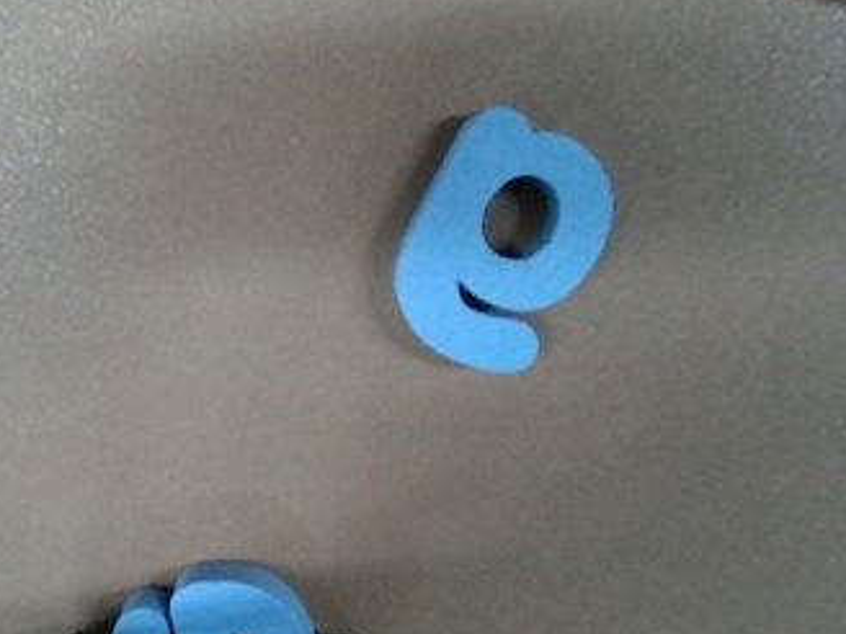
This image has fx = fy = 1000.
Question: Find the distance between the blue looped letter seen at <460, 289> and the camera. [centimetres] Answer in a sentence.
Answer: From the viewpoint of this photo, the blue looped letter seen at <460, 289> is 14.0 centimetres away.

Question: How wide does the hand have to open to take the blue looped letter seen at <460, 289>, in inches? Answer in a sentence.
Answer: The true width of the blue looped letter seen at <460, 289> is 0.9 inches.

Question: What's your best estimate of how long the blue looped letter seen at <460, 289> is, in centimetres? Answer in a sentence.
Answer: The estimate for the length of the blue looped letter seen at <460, 289> is 3.3 centimetres.

